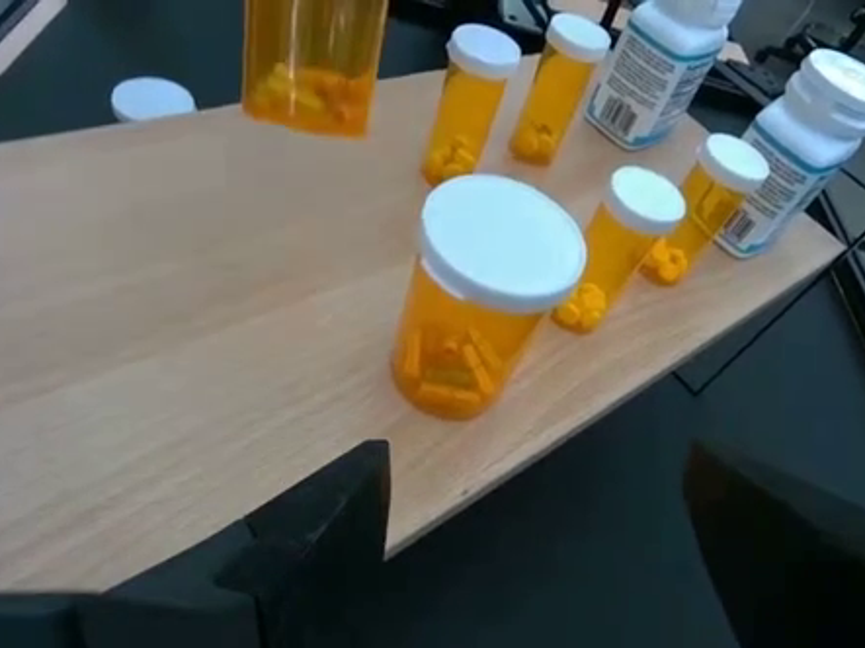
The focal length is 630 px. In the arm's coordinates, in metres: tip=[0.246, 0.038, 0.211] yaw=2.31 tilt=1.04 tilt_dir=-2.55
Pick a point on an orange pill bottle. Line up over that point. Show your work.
Orange pill bottle: pixel (500, 262)
Where the gripper would land: (444, 595)
Offset right in the image ≈ -0.001 m
Offset up in the image ≈ 0.061 m
Image right, in the arm's axes = (cos(yaw), sin(yaw)) = (cos(2.31), sin(2.31)) = (-0.674, 0.739)
Image up, in the arm's axes = (-sin(yaw), cos(yaw)) = (-0.739, -0.674)
Move = offset right × image right + offset up × image up = -0.001 × (-0.674, 0.739) + 0.061 × (-0.739, -0.674) = (-0.044, -0.042) m
Goal = tip + move = (0.246, 0.038) + (-0.044, -0.042) = (0.202, -0.004) m
Distance to move = √((-0.044)² + (-0.042)²) = 0.061 m
Lined up before moving (within 0.02 m)? 0.061 ≥ 0.02, so no
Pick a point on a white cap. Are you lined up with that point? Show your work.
White cap: pixel (643, 202)
Where the gripper would land: (444, 595)
Offset right in the image ≈ 0.047 m
Offset up in the image ≈ 0.107 m
Image right, in the arm's axes = (cos(yaw), sin(yaw)) = (cos(2.31), sin(2.31)) = (-0.674, 0.739)
Image up, in the arm's axes = (-sin(yaw), cos(yaw)) = (-0.739, -0.674)
Move = offset right × image right + offset up × image up = 0.047 × (-0.674, 0.739) + 0.107 × (-0.739, -0.674) = (-0.111, -0.037) m
Goal = tip + move = (0.246, 0.038) + (-0.111, -0.037) = (0.135, 0.001) m
Distance to move = √((-0.111)² + (-0.037)²) = 0.117 m
Lined up (within 0.02 m)? 0.117 ≥ 0.02, so no
